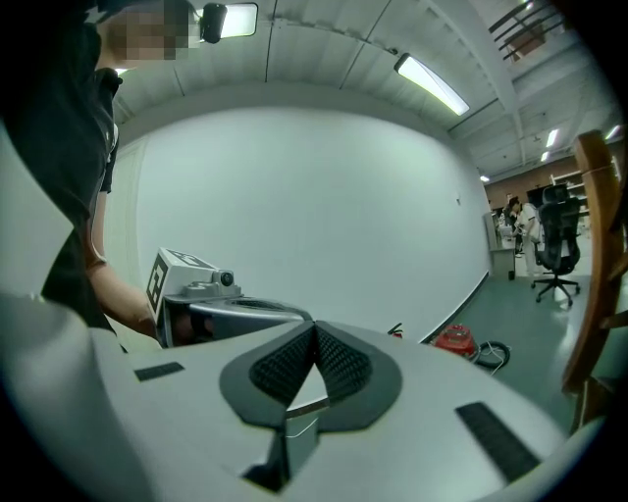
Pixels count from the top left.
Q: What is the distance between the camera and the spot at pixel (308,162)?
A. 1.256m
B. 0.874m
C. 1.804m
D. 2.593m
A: B
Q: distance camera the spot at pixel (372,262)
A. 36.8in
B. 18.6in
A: A
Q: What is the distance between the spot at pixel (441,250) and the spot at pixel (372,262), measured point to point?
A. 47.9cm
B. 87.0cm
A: B
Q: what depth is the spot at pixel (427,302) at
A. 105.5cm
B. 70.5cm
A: A
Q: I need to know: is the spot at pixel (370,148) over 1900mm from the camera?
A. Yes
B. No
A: B
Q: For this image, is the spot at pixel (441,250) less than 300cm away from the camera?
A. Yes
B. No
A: A
